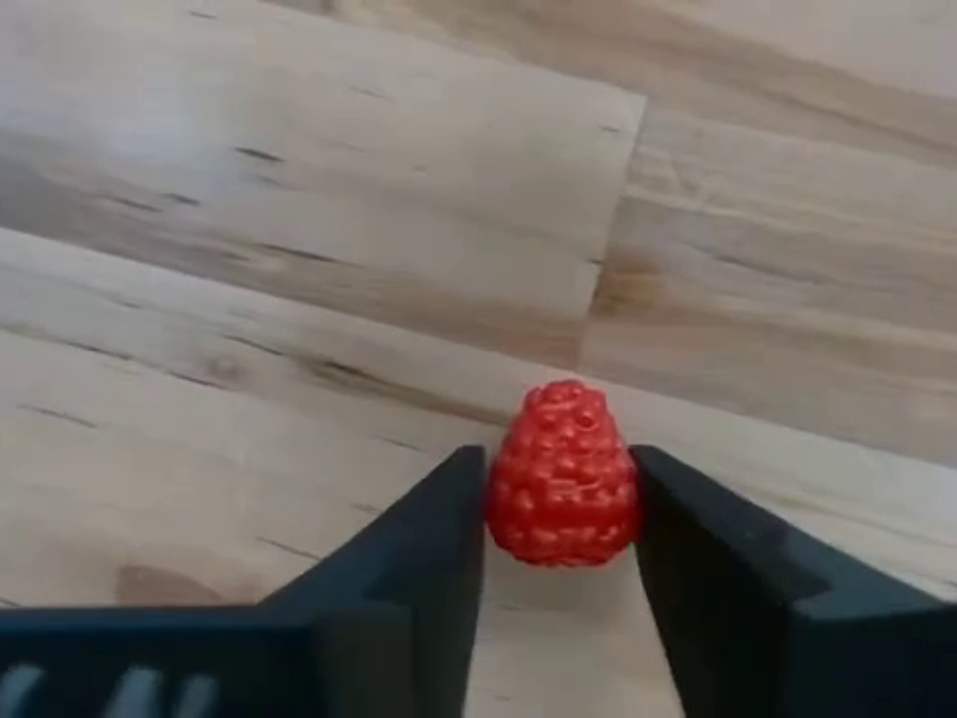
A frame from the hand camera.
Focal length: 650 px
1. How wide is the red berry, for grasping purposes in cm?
2.1
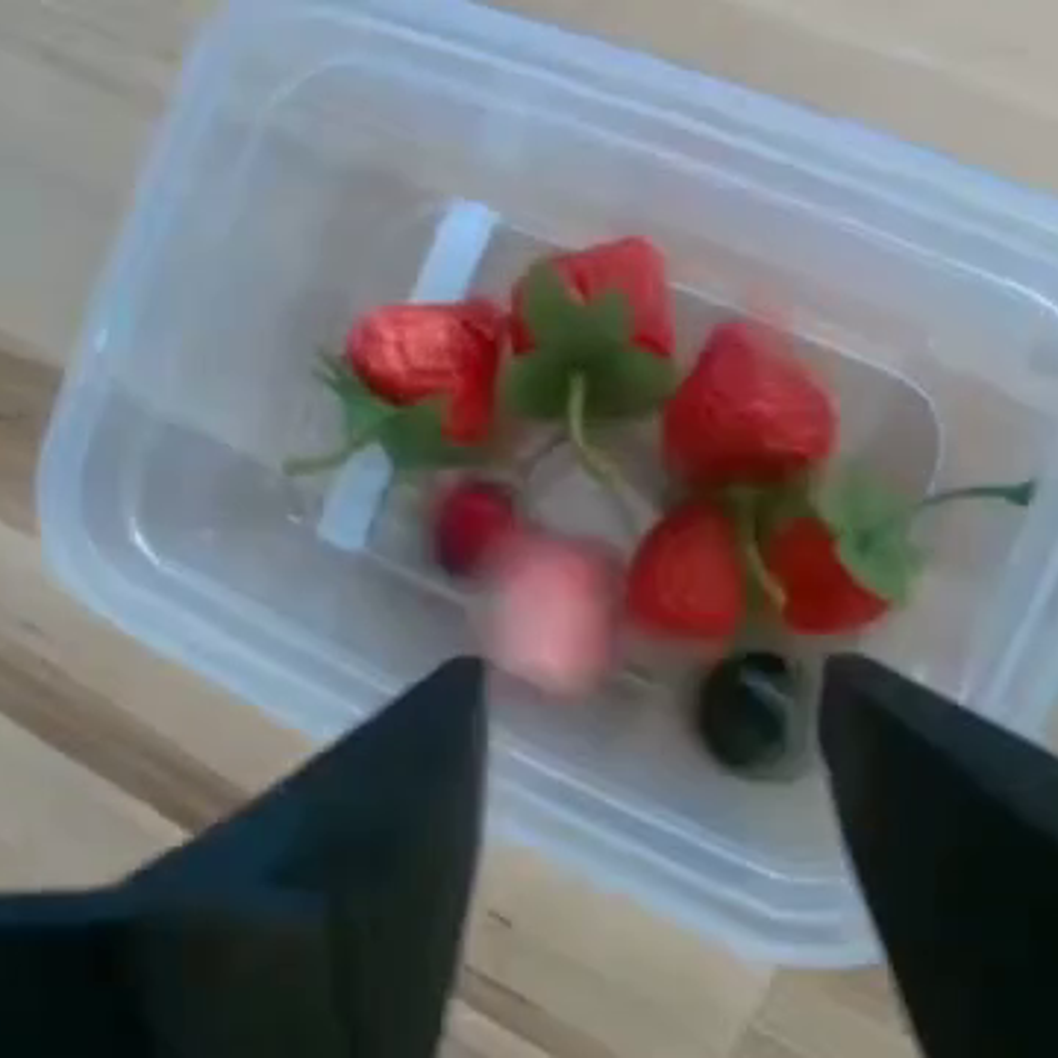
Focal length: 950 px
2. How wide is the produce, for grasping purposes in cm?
3.0
